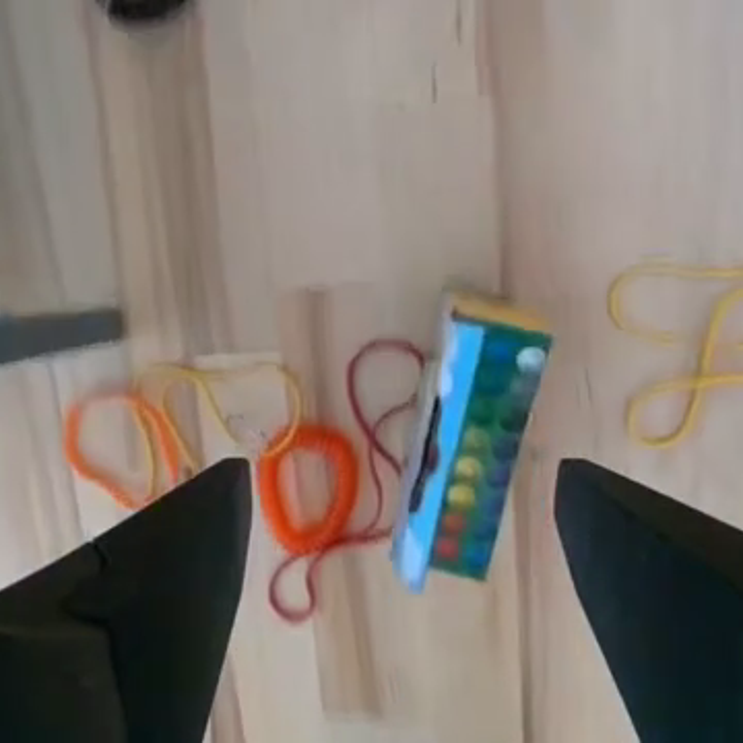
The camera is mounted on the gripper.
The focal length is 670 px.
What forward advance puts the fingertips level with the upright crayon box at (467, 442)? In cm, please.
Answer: 5.7 centimetres
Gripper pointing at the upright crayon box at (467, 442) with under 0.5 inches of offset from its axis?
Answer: No
